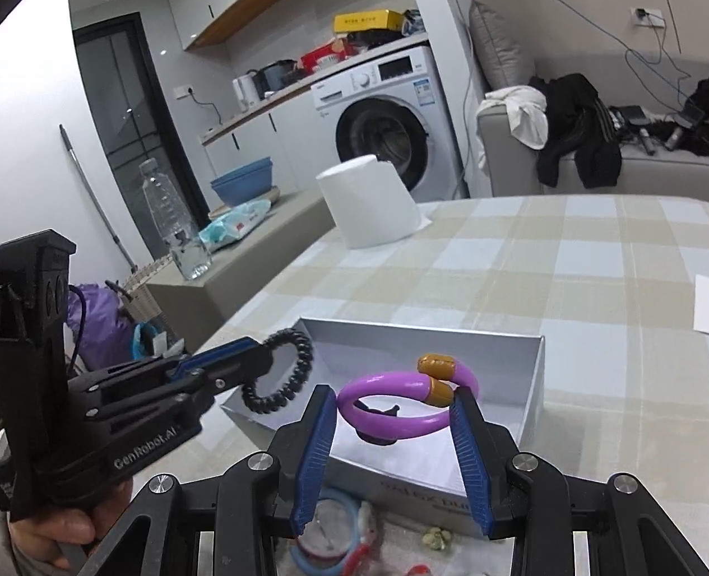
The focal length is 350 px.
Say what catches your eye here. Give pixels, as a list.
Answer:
- purple bangle [401, 398]

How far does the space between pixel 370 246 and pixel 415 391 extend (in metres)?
0.407

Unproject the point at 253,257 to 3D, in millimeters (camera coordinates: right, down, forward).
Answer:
(-171, -52, 568)

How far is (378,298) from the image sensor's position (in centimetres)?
37.8

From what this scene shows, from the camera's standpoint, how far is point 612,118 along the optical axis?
91.2 centimetres

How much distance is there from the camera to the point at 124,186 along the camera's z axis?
1832 millimetres

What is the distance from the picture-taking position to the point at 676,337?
178mm

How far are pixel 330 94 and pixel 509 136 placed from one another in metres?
0.854

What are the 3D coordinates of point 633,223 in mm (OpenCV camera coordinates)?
(342, -88, 323)

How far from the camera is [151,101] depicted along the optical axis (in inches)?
71.88

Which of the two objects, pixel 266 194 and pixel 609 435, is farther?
pixel 266 194

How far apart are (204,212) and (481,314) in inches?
95.05

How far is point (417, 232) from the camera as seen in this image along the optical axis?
0.501m

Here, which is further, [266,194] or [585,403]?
[266,194]

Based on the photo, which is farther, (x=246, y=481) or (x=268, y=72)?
(x=268, y=72)

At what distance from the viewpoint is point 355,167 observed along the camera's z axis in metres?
0.470

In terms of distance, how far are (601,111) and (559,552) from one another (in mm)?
1389

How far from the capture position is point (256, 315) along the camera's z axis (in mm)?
453
